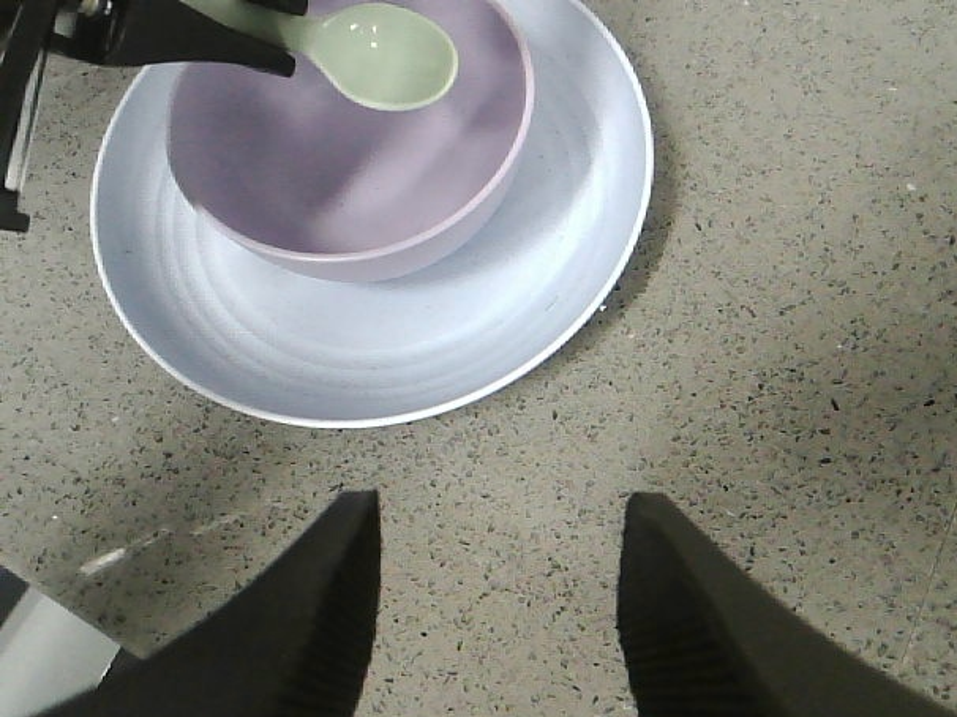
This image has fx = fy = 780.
how far is the hand from the spoon at the finger tips
No need to be exact.
~20 cm
